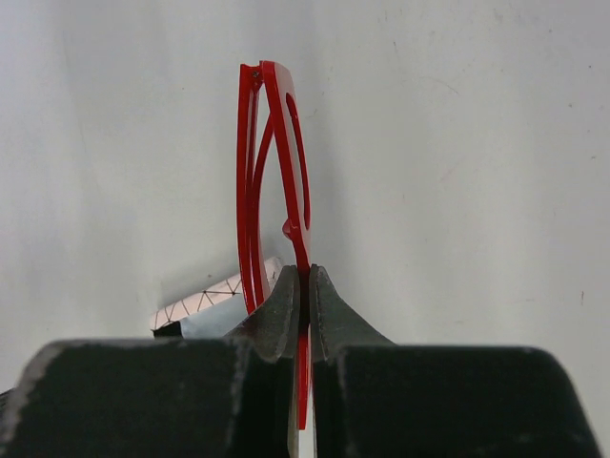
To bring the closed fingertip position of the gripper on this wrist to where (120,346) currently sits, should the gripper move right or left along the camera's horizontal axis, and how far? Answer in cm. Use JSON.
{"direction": "left", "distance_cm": 1.6}

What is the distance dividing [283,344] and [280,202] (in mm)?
328

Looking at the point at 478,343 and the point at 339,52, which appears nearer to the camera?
the point at 478,343

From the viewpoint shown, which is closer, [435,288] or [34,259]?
[435,288]

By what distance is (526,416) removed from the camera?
0.030 m

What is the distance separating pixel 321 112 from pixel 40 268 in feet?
1.401

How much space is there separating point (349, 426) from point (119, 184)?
0.496 m

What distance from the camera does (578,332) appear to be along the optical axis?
12.73 inches

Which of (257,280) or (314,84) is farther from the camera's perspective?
(314,84)

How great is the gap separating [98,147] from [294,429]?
1.642ft

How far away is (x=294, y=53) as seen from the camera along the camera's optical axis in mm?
392

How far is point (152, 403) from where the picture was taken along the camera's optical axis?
0.031 m

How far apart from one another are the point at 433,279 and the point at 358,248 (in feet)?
0.252

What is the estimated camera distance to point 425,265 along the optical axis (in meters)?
0.358

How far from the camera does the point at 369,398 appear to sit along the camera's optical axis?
0.031m

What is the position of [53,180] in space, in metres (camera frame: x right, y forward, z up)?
(-0.339, 0.489, 0.067)

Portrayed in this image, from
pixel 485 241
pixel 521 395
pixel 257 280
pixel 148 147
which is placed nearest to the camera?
pixel 521 395

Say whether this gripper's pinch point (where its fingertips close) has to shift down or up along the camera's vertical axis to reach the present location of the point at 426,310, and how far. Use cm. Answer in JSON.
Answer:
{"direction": "down", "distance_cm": 5.9}

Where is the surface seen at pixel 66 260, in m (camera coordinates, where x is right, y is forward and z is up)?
(-0.318, 0.482, -0.038)

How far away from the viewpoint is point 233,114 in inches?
16.27

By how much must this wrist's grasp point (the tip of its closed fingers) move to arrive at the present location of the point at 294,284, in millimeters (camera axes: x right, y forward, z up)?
(-4, -31, 0)

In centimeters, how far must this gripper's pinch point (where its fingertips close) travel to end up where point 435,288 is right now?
24.2

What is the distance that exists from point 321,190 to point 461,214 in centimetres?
13.8

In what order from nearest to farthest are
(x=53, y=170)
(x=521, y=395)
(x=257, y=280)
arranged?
(x=521, y=395) < (x=257, y=280) < (x=53, y=170)

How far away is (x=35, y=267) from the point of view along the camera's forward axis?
0.498 metres

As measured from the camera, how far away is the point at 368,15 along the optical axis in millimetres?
370

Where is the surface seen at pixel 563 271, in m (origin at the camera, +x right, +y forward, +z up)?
(0.225, 0.326, -0.035)
